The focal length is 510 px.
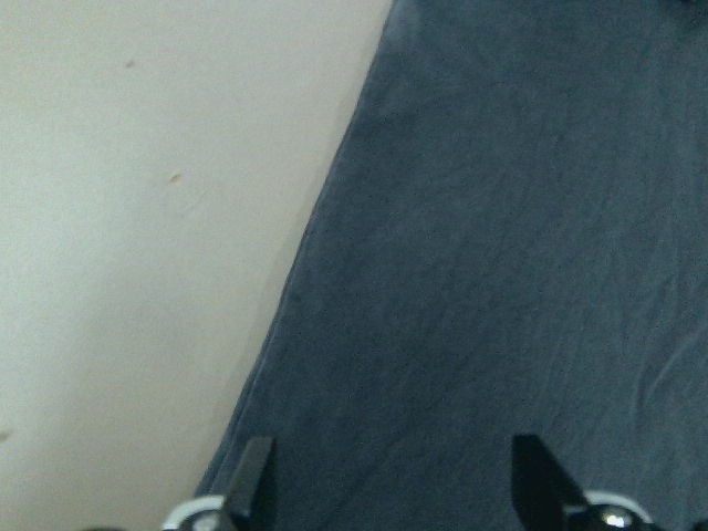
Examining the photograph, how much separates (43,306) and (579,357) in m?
0.241

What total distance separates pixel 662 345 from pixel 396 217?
0.514 ft

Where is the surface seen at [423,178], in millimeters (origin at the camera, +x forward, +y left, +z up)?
(258, -34, 45)

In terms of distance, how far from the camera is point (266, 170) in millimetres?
238

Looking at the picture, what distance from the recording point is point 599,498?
0.109m

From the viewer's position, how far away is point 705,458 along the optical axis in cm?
25.4

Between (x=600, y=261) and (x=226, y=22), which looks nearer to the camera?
(x=226, y=22)

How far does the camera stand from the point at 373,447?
0.709 ft

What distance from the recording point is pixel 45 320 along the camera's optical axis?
0.198 metres

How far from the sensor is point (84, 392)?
0.197 meters

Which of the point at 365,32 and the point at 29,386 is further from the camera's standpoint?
the point at 365,32

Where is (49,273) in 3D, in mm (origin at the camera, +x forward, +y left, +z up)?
(202, 120, -2)

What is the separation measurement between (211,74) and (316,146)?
0.058 meters

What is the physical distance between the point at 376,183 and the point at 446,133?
51 millimetres

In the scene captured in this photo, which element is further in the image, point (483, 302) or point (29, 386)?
point (483, 302)

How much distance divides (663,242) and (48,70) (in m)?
0.320

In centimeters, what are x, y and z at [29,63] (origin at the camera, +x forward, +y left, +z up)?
(21.5, 13.6, 8.6)

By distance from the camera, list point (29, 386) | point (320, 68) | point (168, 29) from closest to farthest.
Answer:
1. point (29, 386)
2. point (168, 29)
3. point (320, 68)

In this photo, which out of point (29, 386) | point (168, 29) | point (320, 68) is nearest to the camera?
point (29, 386)

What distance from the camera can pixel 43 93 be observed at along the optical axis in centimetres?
21.4

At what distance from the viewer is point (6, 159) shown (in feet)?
0.673

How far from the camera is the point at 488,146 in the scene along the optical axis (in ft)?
0.898

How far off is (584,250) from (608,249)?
16 mm
